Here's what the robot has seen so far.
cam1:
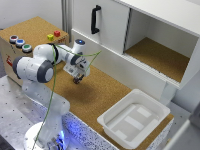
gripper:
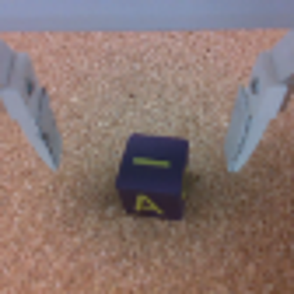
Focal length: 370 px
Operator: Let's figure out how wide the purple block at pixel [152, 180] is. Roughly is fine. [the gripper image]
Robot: 3cm
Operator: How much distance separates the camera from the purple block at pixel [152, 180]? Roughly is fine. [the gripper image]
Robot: 19cm
